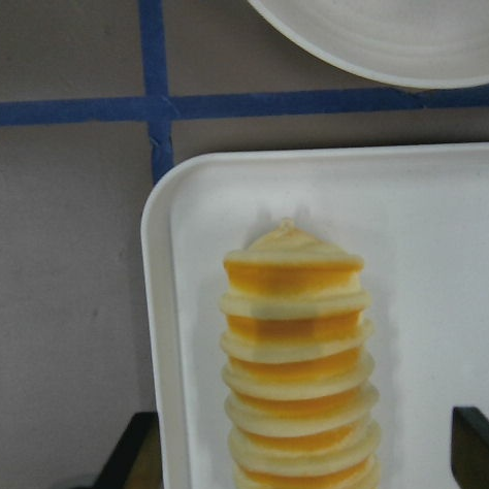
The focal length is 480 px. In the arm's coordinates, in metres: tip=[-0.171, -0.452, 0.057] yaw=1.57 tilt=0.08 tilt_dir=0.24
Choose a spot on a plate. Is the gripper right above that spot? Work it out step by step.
Plate: pixel (473, 236)
Where the gripper would land: (297, 385)
Error right in the picture ≈ 0.085 m
Error up in the picture ≈ 0.051 m
Picture right, in the arm's axes = (cos(yaw), sin(yaw)) = (cos(1.57), sin(1.57)) = (0.001, 1.000)
Picture up, in the arm's axes = (-sin(yaw), cos(yaw)) = (-1.000, 0.001)
Move = error right × picture right + error up × picture up = 0.085 × (0.001, 1.000) + 0.051 × (-1.000, 0.001) = (-0.051, 0.085) m
Target = tip + move = (-0.171, -0.452) + (-0.051, 0.085) = (-0.222, -0.367) m
Length of the move = √((-0.051)² + 0.085²) = 0.099 m
Lined up (within 0.02 m)? 0.099 ≥ 0.02, so no
